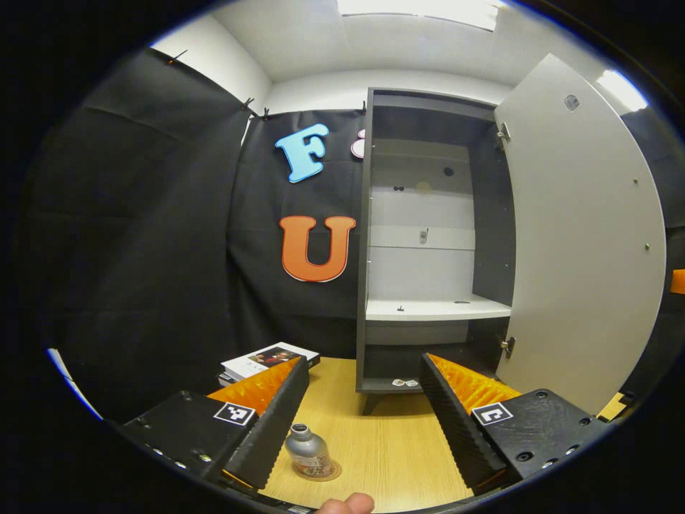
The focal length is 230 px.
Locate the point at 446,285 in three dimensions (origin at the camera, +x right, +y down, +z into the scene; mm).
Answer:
(316, 101, 640)

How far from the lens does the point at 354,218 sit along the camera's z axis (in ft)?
2.87

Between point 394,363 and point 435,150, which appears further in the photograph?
point 435,150

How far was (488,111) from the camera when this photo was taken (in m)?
0.39

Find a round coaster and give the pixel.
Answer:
[328, 472]

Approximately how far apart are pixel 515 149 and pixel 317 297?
2.701ft

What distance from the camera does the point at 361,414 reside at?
1.470 ft

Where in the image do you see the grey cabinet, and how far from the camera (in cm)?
[434,235], 64.9 cm

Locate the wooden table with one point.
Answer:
(379,435)

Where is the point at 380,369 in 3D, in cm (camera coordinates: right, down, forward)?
(8.7, 31.7, 49.7)

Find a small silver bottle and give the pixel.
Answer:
(307, 451)

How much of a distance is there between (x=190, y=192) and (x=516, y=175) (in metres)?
1.03

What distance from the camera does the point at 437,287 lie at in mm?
644

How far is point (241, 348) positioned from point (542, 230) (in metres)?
1.14

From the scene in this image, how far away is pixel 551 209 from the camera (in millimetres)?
258

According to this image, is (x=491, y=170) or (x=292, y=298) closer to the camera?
(x=491, y=170)

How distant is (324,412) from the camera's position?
1.497 feet

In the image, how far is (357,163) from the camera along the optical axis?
35.86 inches

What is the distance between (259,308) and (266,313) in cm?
3.9

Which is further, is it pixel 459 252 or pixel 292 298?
pixel 292 298

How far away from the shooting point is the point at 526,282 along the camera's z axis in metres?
0.34
